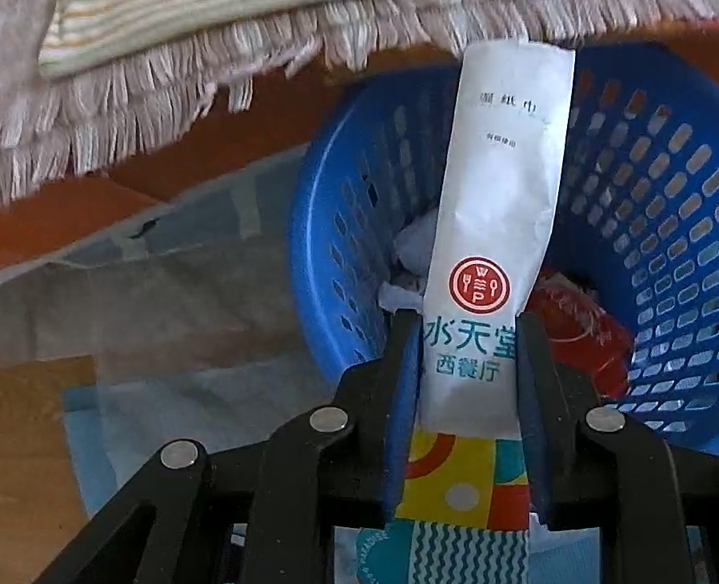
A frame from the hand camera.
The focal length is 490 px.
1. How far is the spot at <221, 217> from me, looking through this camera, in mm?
461 mm
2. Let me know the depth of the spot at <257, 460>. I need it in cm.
8.1 cm
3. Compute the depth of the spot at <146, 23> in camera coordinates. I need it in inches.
6.6 in
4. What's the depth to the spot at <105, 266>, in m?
0.489 m
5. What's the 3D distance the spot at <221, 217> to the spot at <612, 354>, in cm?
36.4 cm
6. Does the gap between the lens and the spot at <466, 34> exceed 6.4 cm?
yes
